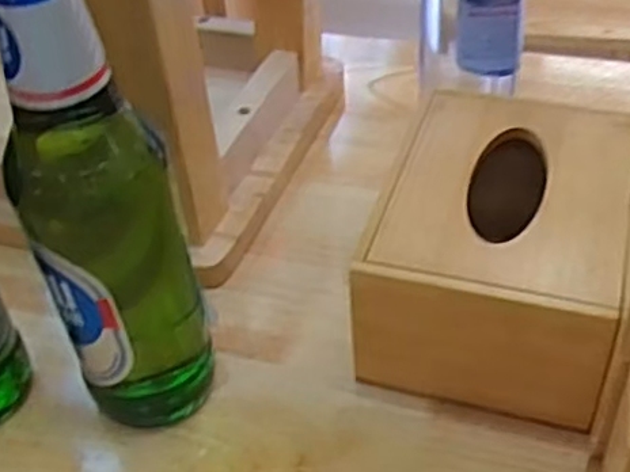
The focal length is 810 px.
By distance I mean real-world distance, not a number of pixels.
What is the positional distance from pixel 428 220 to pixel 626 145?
0.386 feet

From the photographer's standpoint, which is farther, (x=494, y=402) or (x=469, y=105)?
(x=469, y=105)

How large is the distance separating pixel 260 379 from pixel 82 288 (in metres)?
0.131

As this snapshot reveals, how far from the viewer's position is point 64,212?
1.023 feet

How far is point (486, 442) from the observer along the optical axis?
1.315 feet

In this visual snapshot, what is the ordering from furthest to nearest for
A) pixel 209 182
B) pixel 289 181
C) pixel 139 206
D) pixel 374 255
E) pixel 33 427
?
pixel 289 181 > pixel 209 182 > pixel 33 427 > pixel 374 255 > pixel 139 206

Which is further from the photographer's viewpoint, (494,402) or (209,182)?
(209,182)

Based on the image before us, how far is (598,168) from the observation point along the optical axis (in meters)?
0.415

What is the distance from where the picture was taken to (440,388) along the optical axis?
413 mm

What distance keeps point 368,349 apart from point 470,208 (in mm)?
87

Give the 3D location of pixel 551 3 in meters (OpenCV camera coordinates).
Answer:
(0.371, -0.365, 1.271)

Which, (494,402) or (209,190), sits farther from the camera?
(209,190)

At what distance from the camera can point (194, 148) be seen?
1.491 ft

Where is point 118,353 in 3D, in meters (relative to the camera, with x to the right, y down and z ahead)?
(-0.090, 0.054, 0.371)

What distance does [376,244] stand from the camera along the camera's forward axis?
38.3 cm

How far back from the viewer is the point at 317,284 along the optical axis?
48.7 cm

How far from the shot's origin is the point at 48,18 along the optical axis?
0.285 m

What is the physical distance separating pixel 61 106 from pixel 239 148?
248mm

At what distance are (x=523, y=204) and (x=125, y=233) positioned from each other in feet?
0.646

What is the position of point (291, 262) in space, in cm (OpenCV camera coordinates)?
(-1.5, 1.6, 50.4)

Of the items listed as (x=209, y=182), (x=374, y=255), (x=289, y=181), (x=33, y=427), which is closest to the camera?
(x=374, y=255)

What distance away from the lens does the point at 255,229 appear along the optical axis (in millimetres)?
514

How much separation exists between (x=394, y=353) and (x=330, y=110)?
276 mm
